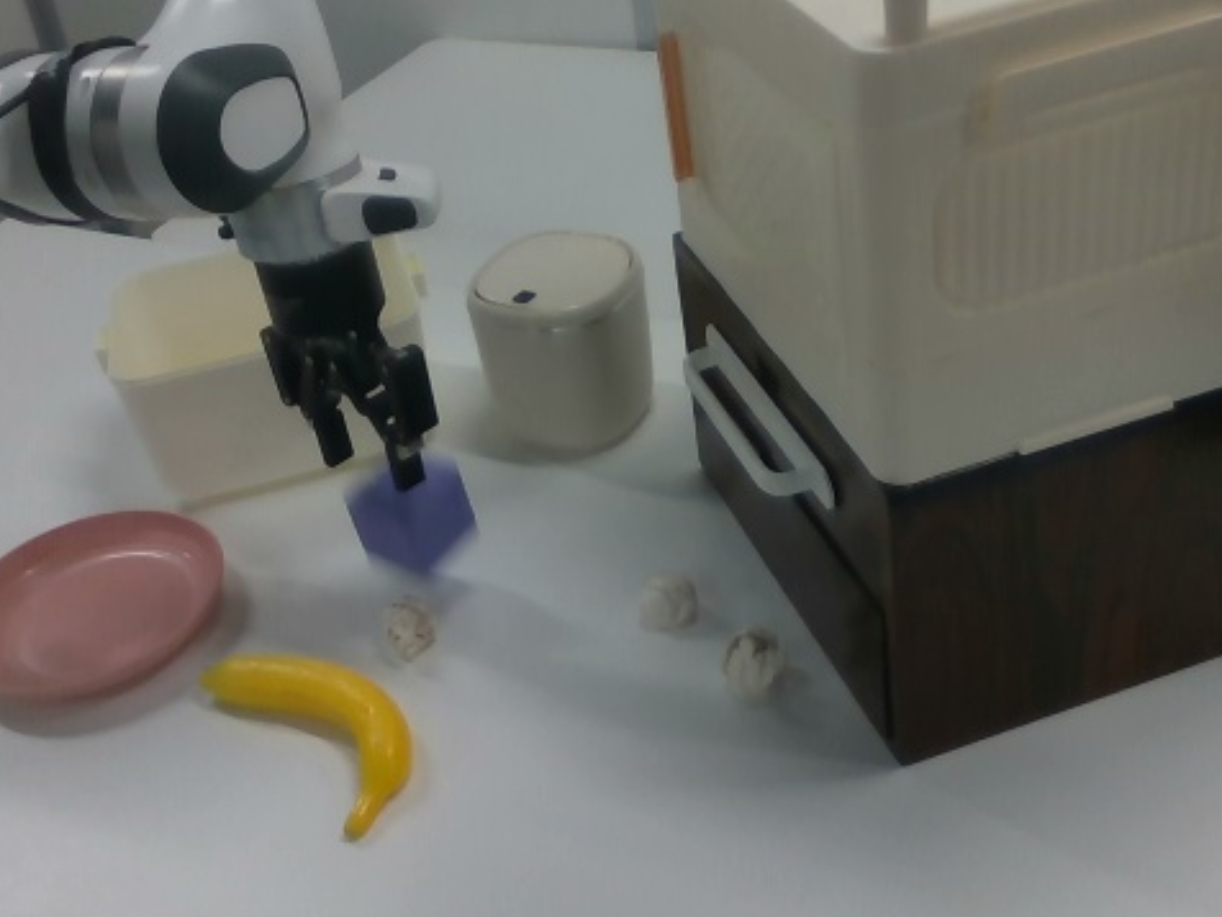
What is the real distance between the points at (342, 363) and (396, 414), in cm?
5.1
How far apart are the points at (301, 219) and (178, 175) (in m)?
0.116
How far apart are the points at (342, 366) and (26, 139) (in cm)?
24.0
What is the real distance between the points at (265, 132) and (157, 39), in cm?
7.6
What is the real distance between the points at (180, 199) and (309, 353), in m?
0.196
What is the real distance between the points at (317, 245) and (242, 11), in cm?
14.6
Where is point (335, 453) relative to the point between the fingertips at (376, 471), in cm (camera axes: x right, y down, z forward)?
-3.1, -1.2, 1.8
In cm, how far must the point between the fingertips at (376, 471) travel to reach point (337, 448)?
3.8
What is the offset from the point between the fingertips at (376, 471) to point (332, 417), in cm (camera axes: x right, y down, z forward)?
-3.2, -3.7, 1.1
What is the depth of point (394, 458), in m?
1.019
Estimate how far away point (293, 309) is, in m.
0.972
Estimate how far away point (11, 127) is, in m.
0.858
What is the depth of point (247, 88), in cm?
84.5
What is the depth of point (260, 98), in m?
0.856
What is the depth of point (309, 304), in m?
0.968
